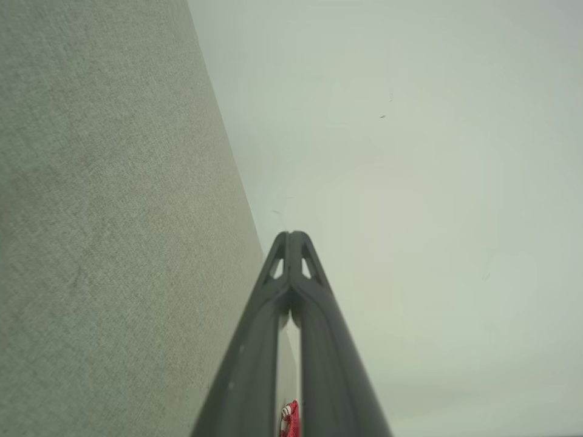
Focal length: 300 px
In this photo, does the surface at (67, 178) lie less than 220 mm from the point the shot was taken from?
yep
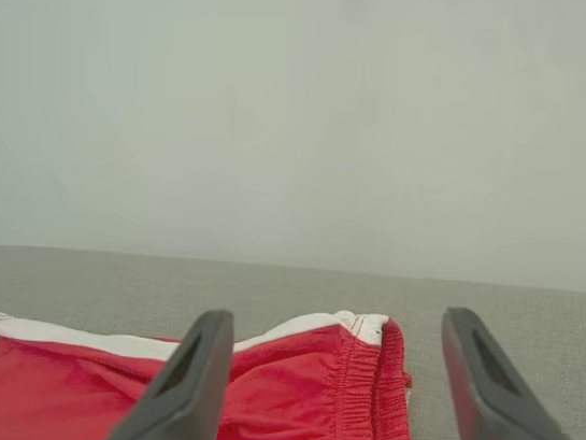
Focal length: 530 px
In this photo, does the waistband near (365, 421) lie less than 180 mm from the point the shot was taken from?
nope
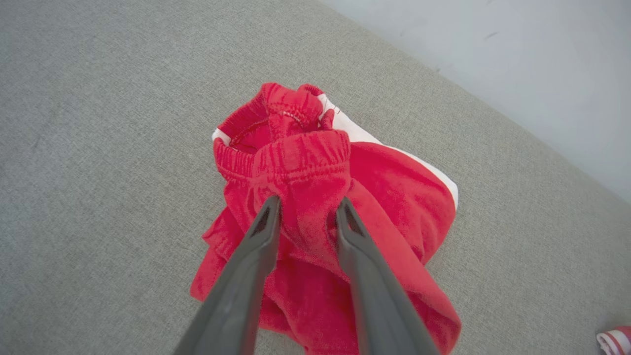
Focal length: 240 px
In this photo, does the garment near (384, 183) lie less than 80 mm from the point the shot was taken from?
nope
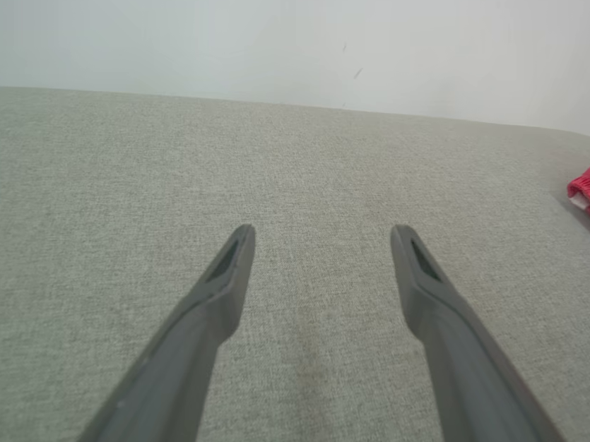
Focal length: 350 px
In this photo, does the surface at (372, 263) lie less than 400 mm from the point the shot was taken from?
yep
